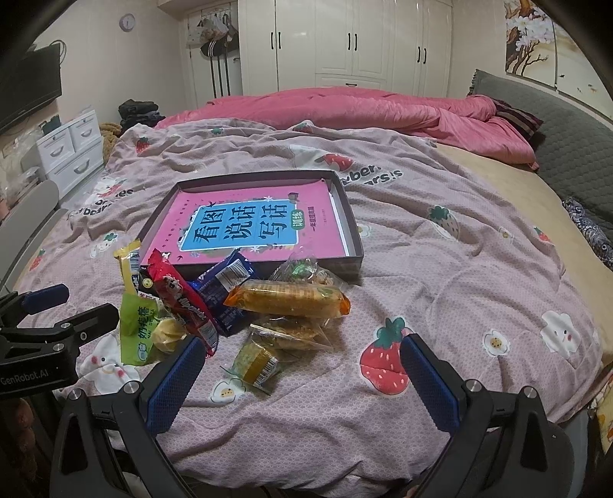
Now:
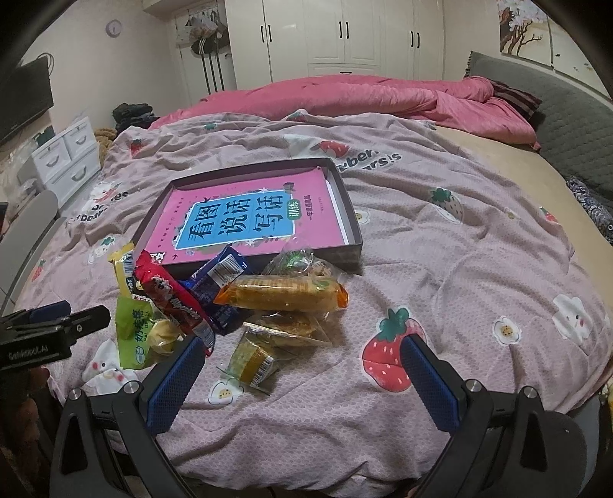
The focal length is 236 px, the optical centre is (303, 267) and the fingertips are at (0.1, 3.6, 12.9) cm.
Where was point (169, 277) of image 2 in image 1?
[180, 276]
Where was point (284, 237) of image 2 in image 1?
[288, 246]
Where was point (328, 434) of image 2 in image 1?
[326, 434]
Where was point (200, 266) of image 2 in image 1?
[207, 268]
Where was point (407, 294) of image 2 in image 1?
[405, 305]
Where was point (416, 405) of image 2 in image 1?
[409, 408]
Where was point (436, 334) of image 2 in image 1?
[430, 344]
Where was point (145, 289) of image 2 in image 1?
[155, 287]
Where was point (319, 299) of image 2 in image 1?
[323, 306]
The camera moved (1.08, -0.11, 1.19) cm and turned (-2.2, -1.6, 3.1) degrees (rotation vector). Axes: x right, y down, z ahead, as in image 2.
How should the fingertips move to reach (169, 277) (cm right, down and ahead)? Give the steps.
Match in image 1: (180, 276)
Lens distortion: too large to triangulate
Depth by eye: about 16.8 cm
Right of the camera: about -10.8 cm
Down from the camera: about 0.7 cm
From the fingertips = (right, down, depth) - fingertips = (-10.8, 0.7, 16.8) - (0.1, 3.6, 12.9) = (-10.9, -2.9, 3.9) cm
Between the fingers? no
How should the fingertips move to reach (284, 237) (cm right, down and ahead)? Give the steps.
Match in image 1: (288, 246)
Lens distortion: small
Corrected for the turn = (288, 246) rotated by (2.2, 1.6, -3.1) degrees = (293, 238)
Disparity in x = 293 - 284 = 9 px, too small to triangulate
Depth by eye: about 28.8 cm
Right of the camera = (x - centre x) * depth / focal length = (284 - 303) * 28.8 / 236 = -2.3 cm
Down from the camera = (y - centre y) * depth / focal length = (237 - 267) * 28.8 / 236 = -3.7 cm
From the fingertips = (right, down, depth) - fingertips = (-2.3, -3.7, 28.8) - (0.1, 3.6, 12.9) = (-2.4, -7.3, 15.9) cm
Between the fingers? no
